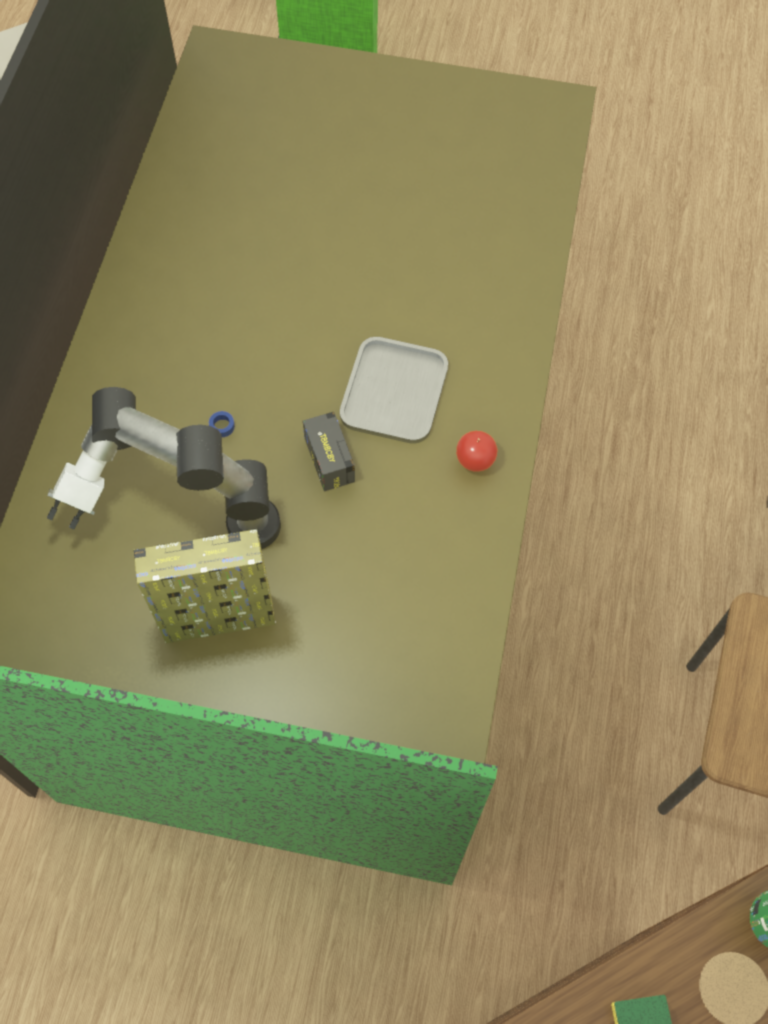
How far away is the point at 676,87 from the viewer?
3877 mm

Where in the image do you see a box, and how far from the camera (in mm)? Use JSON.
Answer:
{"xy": [206, 586], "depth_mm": 1873}

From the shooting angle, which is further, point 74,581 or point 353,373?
point 353,373

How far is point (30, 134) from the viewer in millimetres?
2133

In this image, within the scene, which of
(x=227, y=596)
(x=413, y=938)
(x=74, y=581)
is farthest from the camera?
(x=413, y=938)

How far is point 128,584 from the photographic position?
211.3cm

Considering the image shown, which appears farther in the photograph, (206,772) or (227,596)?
(206,772)

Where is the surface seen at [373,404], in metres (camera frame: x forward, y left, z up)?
(2.281, 0.021, 0.211)

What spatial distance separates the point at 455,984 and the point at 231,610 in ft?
3.976

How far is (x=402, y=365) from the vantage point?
232.1 cm

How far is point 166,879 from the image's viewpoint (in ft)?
9.031

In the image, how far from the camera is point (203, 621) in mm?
2004

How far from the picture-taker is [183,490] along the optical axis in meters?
2.198

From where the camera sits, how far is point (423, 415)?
7.449ft

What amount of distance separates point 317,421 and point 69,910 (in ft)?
4.502

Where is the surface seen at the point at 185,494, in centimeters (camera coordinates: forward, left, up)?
(219.4, 37.6, 3.3)

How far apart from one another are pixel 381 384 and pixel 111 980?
59.25 inches

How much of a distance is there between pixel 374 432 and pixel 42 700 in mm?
791
